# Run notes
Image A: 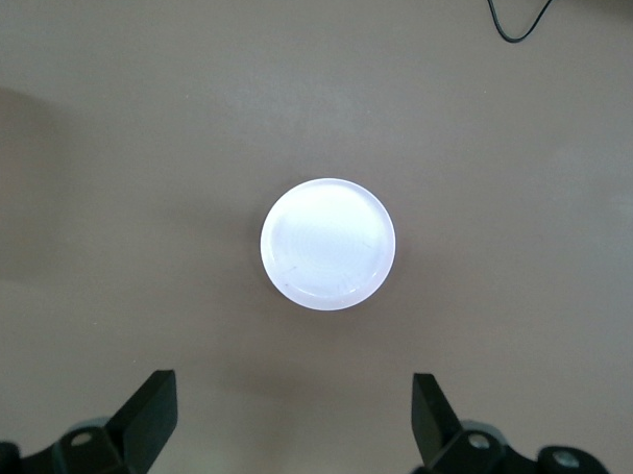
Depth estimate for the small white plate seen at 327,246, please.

22.3 inches.

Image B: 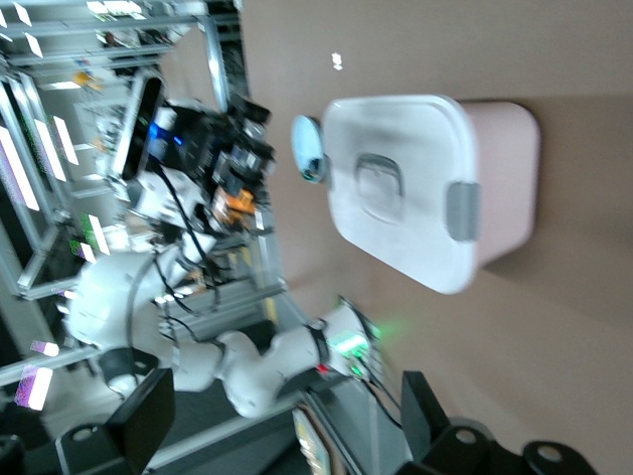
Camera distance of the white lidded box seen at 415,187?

18.3 inches.

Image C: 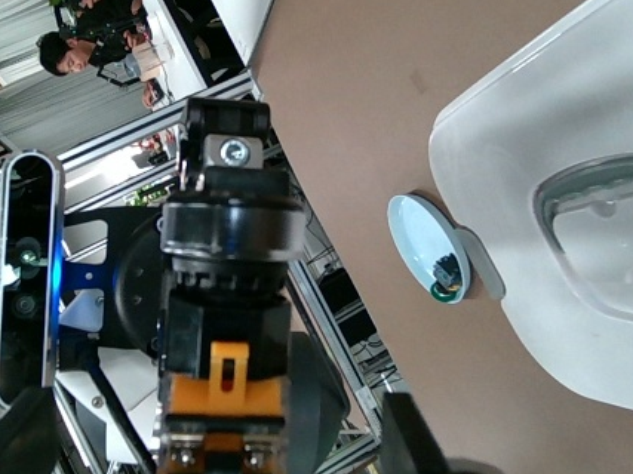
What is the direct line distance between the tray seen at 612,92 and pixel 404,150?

22.8 inches.

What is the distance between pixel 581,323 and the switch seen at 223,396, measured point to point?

12.8 inches.

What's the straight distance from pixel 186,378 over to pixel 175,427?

0.4 inches.

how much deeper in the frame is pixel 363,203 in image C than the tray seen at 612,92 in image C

32.4 inches.

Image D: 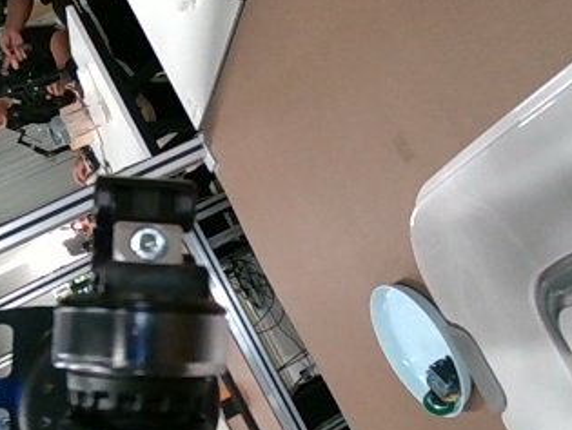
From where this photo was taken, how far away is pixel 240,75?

42.4 inches.

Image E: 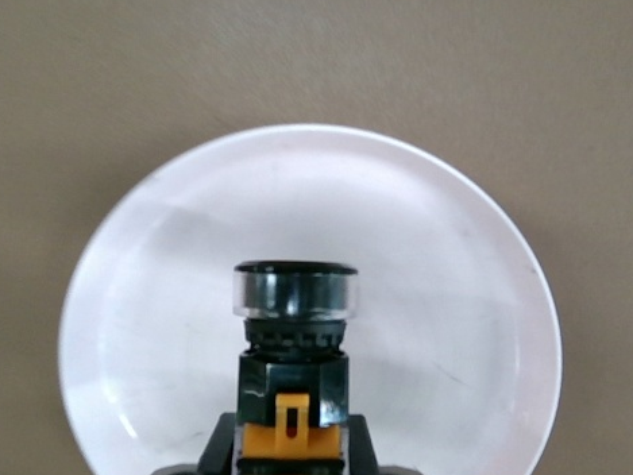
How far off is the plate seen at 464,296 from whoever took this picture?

7.7 inches.

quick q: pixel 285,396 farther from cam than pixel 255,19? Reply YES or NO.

NO.

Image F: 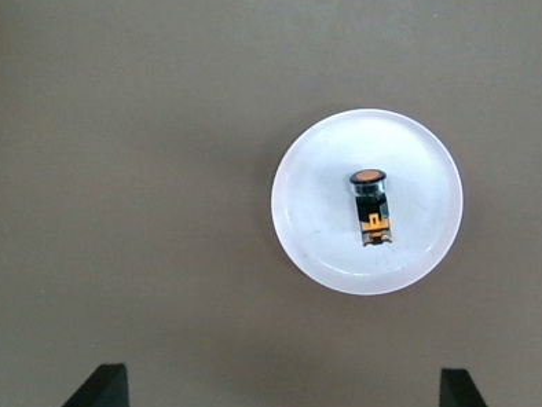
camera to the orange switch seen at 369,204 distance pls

19.3 inches.

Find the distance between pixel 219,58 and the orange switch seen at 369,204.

7.8 inches.

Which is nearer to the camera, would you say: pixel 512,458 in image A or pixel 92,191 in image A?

Pixel 512,458 in image A.

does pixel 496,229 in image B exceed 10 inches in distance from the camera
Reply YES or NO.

YES.

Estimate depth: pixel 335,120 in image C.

40.8 inches.

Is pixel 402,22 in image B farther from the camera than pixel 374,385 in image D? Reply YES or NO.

NO.

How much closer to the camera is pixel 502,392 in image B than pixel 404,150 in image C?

8.4 inches.

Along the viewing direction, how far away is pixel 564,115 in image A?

21.4 inches.

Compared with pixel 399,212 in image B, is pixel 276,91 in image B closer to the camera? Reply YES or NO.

NO.

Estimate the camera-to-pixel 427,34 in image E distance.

7.3 inches.

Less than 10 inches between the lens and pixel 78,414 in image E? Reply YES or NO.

YES.

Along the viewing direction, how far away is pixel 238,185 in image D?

52.5 inches.

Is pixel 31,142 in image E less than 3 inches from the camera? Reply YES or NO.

NO.

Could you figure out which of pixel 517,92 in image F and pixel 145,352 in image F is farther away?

Pixel 145,352 in image F.

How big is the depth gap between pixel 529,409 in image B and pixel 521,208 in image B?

4.6 inches.

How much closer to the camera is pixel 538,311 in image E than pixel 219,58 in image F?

12.8 inches.

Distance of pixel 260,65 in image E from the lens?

7.4 inches.

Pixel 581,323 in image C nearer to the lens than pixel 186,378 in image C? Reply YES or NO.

NO.

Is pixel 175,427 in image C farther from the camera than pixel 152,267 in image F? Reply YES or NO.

NO.

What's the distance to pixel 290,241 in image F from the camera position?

21.1 inches.

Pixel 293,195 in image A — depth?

21.6 inches.

